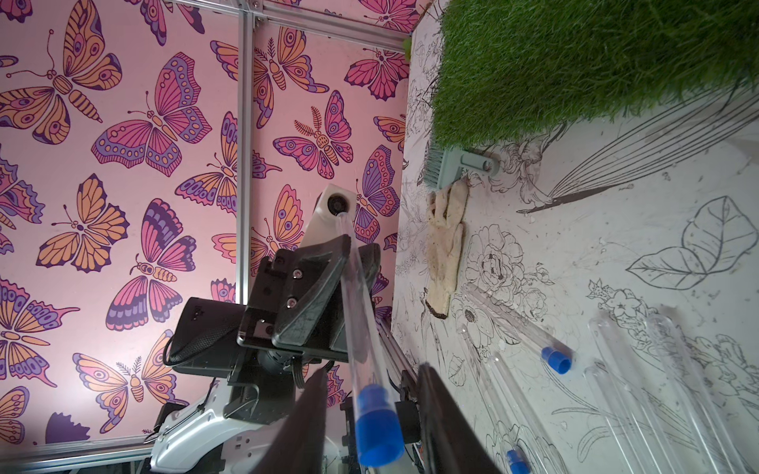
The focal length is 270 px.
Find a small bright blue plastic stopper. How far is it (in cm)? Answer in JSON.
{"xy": [378, 427], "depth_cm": 8.9}
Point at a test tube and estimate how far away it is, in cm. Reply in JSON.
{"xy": [552, 351], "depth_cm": 24.4}
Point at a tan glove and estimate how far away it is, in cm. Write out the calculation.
Position in the image: (446, 203)
Opposite edges: (434, 315), (449, 186)
Apparent size = √((449 - 434)² + (315 - 186)²) = 130 px
Physical size ≈ 20.7 cm
Depth = focal length × physical size / apparent size = 270 × 20.7 / 130 = 43.0 cm
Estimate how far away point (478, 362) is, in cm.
35.9
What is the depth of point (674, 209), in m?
0.174
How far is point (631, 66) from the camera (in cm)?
17.5
